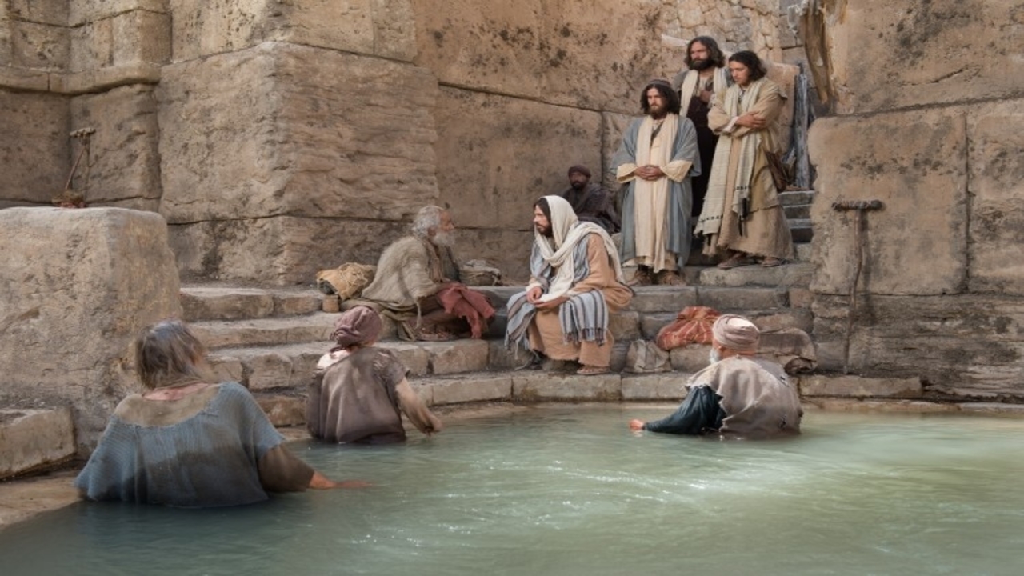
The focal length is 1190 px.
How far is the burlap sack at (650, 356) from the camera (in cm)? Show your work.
Edge pixels: (626, 357), (669, 357)
Actual size ≈ 30.6 cm
Size in pixels = 669 - 626 = 43 px
Depth = focal length * actual size / size in pixels = 1190 * 30.6 / 43 = 846.8 cm
